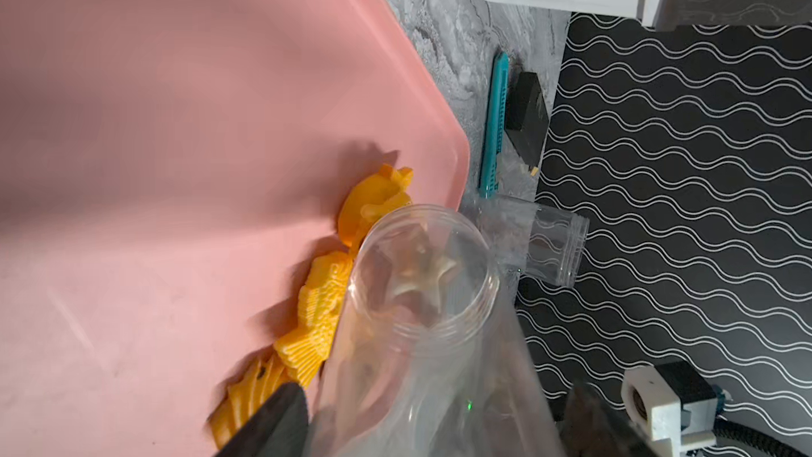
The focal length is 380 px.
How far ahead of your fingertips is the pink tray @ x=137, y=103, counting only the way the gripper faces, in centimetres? ~4.7 centimetres
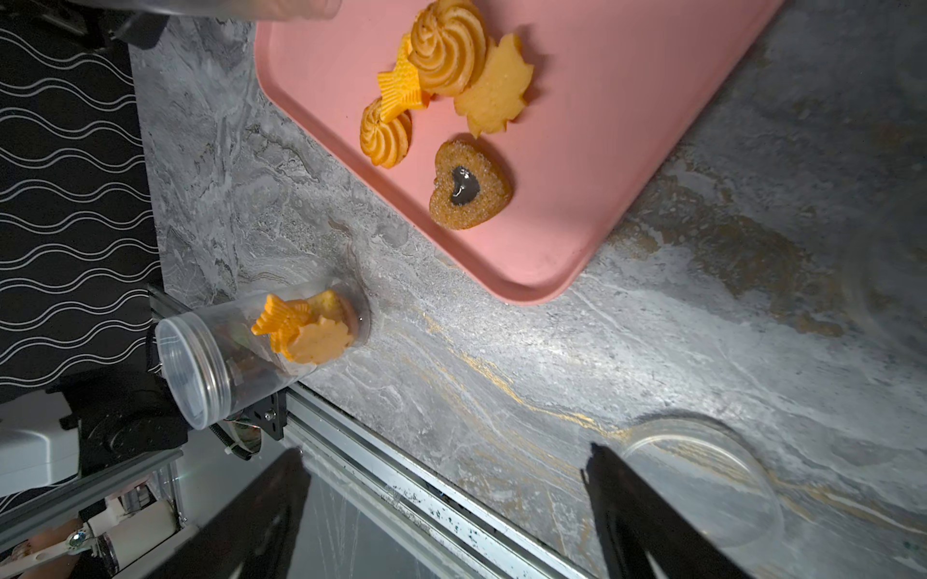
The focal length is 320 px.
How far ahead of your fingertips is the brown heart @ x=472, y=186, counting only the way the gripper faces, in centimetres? ~12.5 centimetres
